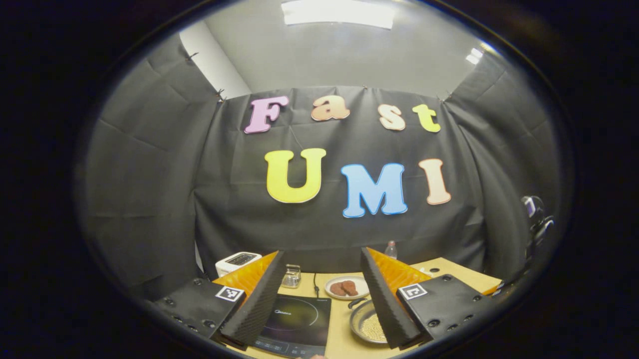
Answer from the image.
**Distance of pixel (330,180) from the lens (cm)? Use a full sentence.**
Looking through the camera, pixel (330,180) is about 83.5cm away.

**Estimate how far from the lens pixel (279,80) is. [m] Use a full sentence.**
The camera sees pixel (279,80) at a depth of 2.060m.

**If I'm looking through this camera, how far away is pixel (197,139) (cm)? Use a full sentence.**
The camera sees pixel (197,139) at a depth of 86.0cm.

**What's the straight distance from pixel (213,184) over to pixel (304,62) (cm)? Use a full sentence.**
The segment joining pixel (213,184) and pixel (304,62) has a length of 228.3cm.

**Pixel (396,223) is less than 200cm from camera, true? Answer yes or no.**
Yes

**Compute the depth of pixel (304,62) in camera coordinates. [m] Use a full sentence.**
From where the picture was taken, pixel (304,62) is about 1.721m away.

